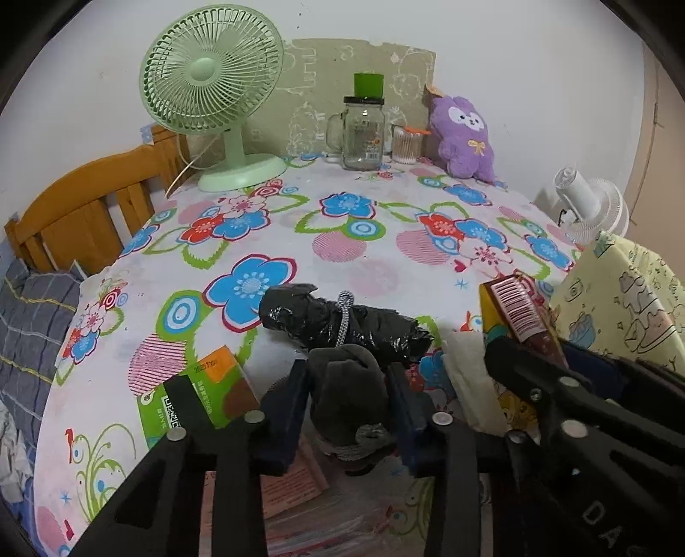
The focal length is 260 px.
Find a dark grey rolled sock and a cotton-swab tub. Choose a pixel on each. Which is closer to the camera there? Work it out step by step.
Dark grey rolled sock: pixel (347, 385), depth ≈ 9.6 cm
Cotton-swab tub: pixel (405, 148), depth ≈ 47.6 cm
Compare the depths: 9.6 < 47.6
Answer: dark grey rolled sock
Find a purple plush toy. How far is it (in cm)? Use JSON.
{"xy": [465, 137], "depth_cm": 42.0}
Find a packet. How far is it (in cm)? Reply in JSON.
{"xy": [518, 308], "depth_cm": 9.5}
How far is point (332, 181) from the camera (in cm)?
39.8
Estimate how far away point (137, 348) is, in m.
0.163
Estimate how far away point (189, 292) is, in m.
0.210
